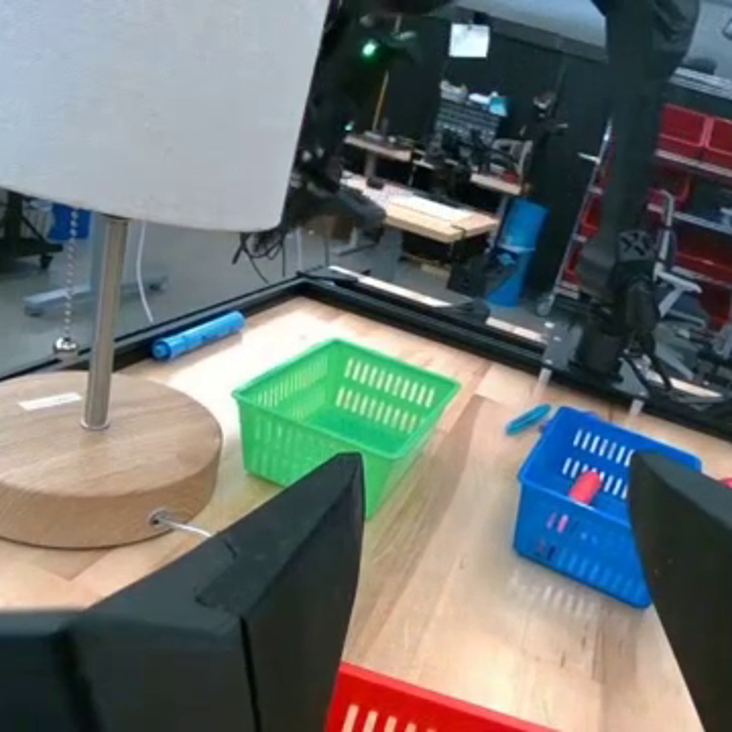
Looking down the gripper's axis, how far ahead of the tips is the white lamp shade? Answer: Approximately 18 centimeters.
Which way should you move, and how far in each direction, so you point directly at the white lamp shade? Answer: Left 14 centimeters, up 7 centimeters.
